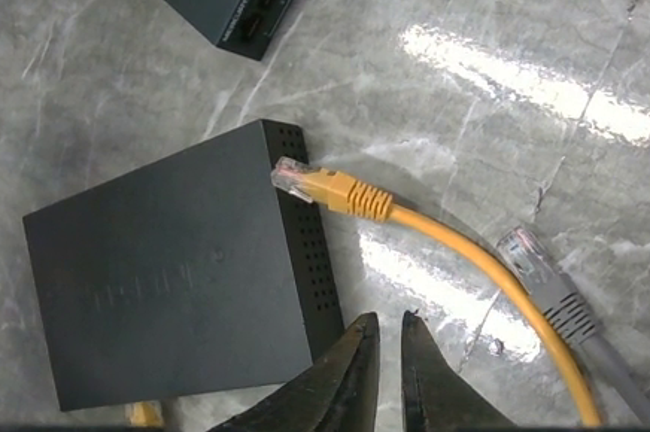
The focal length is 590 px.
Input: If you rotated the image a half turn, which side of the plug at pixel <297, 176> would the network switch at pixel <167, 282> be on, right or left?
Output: right
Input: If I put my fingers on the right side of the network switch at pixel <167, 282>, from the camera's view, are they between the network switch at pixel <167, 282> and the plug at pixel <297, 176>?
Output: yes
